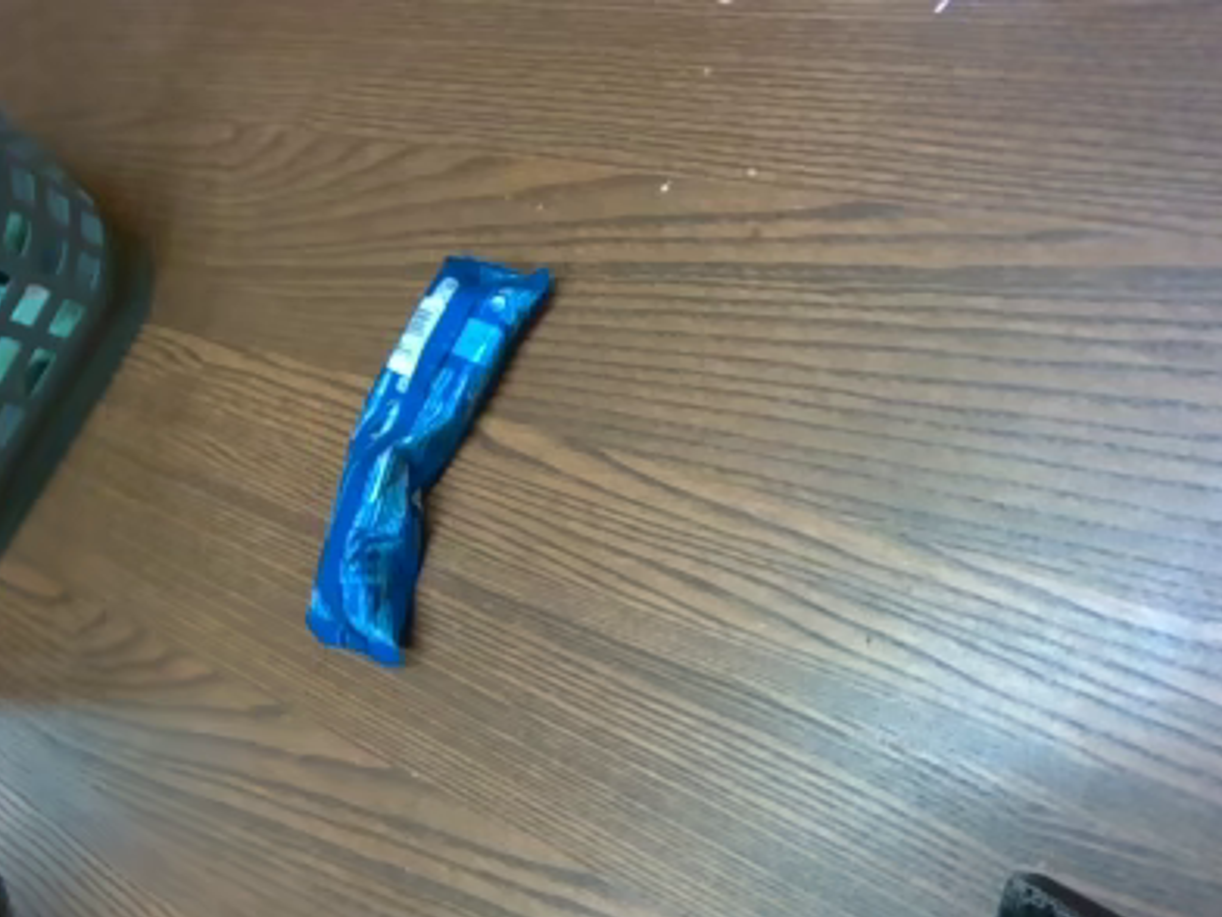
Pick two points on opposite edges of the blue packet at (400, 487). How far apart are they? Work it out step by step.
True span ≈ 18.4 cm
Opposite edges: (337, 645), (489, 266)
Apparent span = √((489 − 337)² + (645 − 266)²) = 408 px
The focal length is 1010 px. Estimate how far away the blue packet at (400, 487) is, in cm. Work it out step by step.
Depth = focal length × true span ÷ apparent span = 1010 × 18.4 ÷ 408 = 45.5 cm
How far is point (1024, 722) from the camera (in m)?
0.337
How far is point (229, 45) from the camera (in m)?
0.593
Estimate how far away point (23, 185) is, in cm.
51.6
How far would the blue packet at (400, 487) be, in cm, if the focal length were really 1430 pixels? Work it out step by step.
Depth = focal length × true span ÷ apparent span = 1430 × 18.4 ÷ 408 = 64.5 cm
